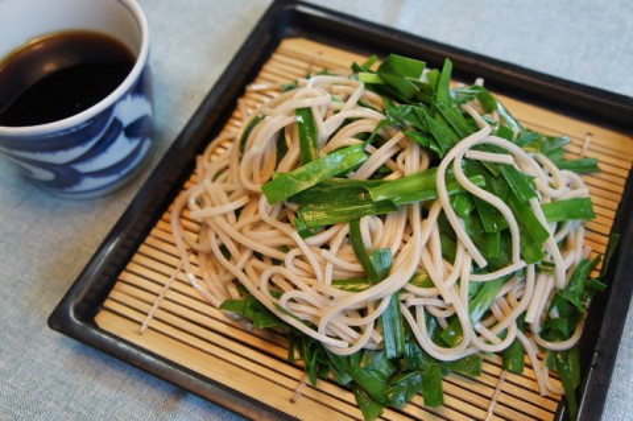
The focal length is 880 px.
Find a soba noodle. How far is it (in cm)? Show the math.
Location: (406, 234)
Endpoints: (185, 194), (569, 273)
Apparent size = sqrt((569 - 185)^2 + (273 - 194)^2) = 392 px
Actual size ≈ 17.0 cm
Distance = focal length * actual size / apparent size = 880 * 17.0 / 392 = 38.2 cm
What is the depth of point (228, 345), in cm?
38.5
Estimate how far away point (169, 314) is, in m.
0.39
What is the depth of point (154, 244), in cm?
41.4
